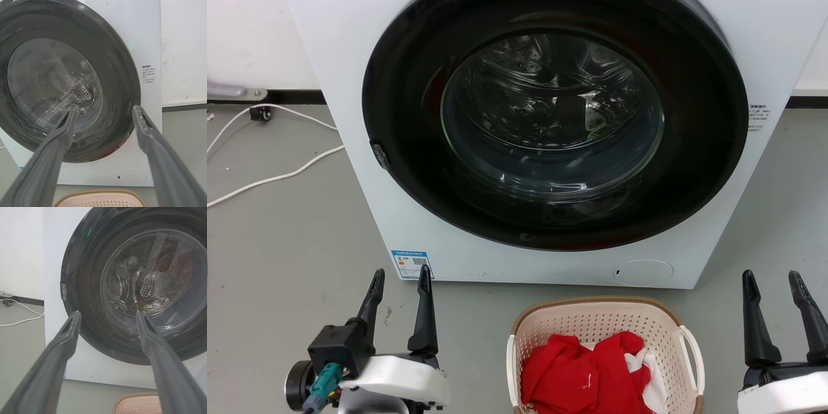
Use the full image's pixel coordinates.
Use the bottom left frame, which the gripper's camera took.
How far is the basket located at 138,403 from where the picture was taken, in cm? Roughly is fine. about 50 cm
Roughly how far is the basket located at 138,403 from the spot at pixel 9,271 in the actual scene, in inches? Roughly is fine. about 47 in
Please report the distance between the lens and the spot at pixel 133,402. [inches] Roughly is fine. about 19 in
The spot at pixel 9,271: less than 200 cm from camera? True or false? true
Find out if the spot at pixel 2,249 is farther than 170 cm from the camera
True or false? false
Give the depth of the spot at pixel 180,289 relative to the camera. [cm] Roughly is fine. about 43 cm
